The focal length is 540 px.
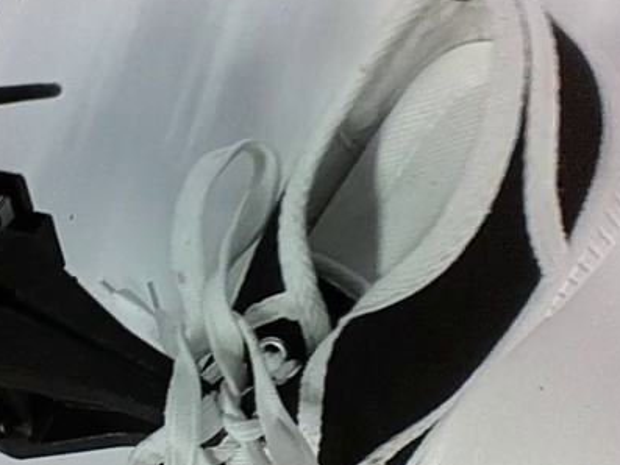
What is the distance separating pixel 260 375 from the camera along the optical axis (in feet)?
0.409

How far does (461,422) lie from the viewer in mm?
163

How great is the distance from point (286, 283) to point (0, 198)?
103 millimetres

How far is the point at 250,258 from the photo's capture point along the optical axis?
0.145 meters

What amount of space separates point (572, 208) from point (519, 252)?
0.018m

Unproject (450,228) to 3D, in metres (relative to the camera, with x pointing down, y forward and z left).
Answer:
(-0.001, 0.096, -0.026)

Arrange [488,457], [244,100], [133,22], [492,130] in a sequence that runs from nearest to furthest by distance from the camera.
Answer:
1. [492,130]
2. [488,457]
3. [244,100]
4. [133,22]

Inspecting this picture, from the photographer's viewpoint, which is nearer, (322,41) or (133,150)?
(322,41)

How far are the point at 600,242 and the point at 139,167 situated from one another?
227mm

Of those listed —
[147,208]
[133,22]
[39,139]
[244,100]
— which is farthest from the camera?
[39,139]

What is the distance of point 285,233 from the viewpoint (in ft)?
0.417

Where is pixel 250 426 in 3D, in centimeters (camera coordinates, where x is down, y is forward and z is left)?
(4.8, 12.6, 1.4)

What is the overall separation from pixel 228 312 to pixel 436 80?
0.275ft

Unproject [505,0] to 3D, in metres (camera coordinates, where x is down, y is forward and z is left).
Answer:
(-0.040, 0.085, -0.035)

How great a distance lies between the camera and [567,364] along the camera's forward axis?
5.79 inches

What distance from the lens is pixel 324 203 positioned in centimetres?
15.1

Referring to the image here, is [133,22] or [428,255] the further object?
[133,22]

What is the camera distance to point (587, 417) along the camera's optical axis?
0.140 meters

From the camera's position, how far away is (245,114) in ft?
0.781

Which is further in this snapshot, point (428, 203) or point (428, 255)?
point (428, 203)

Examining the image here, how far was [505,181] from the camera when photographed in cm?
9.4
